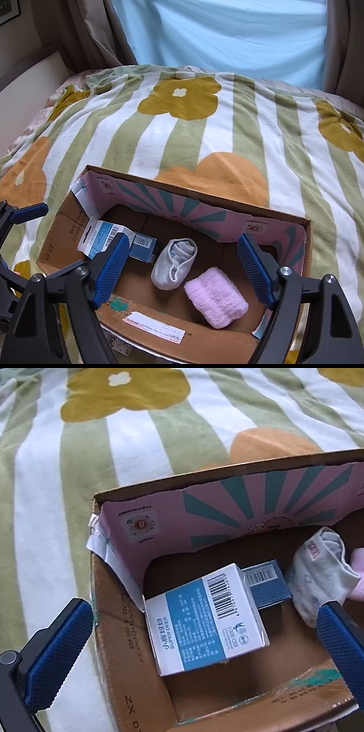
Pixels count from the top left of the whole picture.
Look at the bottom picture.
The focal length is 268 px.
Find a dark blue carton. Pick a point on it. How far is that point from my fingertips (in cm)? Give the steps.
Where the fingertips would meet: pixel (207, 600), depth ≈ 13.1 cm
Dark blue carton: pixel (266, 586), depth ≈ 21.5 cm
Forward = object depth - fingertip depth = 21.5 - 13.1 = 8.4 cm
Right of the fingertips ≈ 4.9 cm
Down from the fingertips ≈ 1.2 cm
Distance = √(forward² + right² + down²) = √(8.4² + 4.9² + 1.2²) = 9.8 cm
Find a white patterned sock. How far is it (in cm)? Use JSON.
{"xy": [318, 578], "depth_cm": 21.2}
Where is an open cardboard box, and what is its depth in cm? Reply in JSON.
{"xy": [115, 677], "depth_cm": 12.4}
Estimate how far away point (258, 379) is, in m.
0.447
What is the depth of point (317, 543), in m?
0.221
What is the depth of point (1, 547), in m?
0.231
